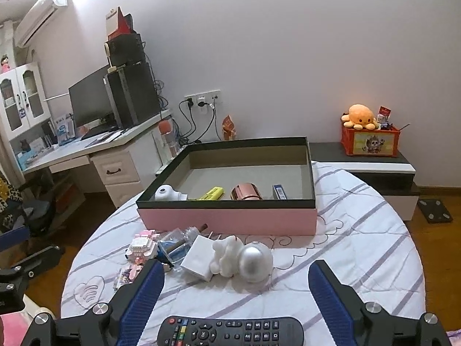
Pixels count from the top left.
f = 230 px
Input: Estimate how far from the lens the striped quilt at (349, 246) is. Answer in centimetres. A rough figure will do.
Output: 27
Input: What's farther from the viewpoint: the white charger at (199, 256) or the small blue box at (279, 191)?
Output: small blue box
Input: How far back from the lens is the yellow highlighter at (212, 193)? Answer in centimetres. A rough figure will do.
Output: 40
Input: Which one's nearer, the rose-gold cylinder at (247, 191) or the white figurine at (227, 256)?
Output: white figurine
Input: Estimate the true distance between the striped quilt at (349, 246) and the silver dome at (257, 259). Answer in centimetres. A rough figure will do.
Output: 13
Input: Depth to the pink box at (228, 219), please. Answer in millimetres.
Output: 319
